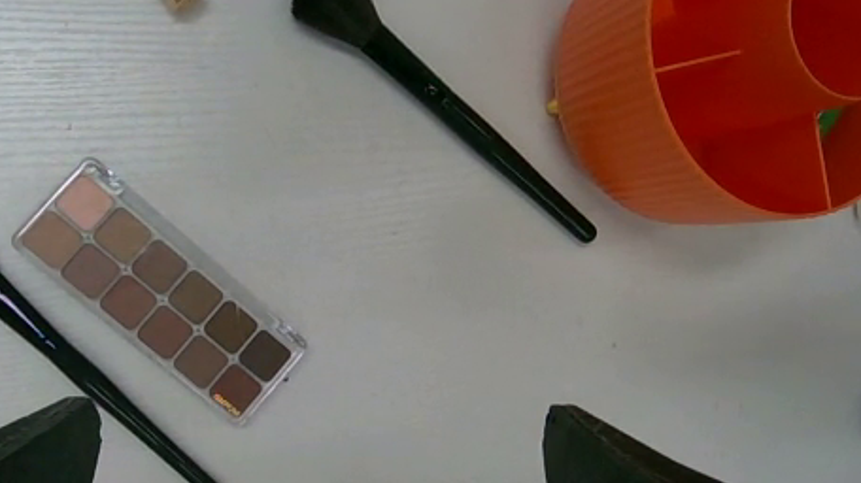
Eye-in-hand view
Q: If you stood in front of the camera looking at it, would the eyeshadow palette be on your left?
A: no
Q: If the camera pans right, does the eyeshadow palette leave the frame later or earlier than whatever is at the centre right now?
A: earlier
